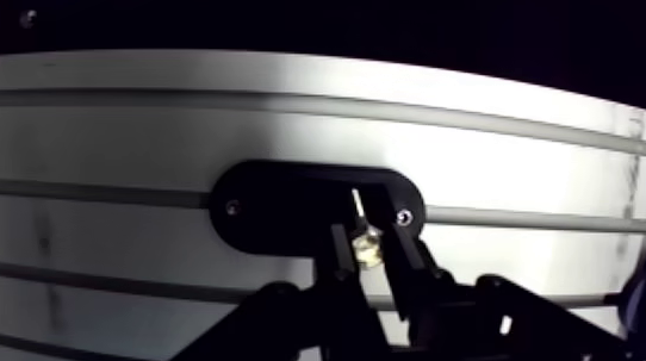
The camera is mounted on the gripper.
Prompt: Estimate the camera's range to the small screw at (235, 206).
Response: 211 mm.

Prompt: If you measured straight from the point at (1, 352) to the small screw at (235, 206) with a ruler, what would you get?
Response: 190 mm.

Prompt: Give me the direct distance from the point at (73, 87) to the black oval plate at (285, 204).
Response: 125 mm.

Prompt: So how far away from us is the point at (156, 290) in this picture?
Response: 229 mm.

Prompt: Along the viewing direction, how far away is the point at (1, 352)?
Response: 224 mm.

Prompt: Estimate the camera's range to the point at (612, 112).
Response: 232 mm.

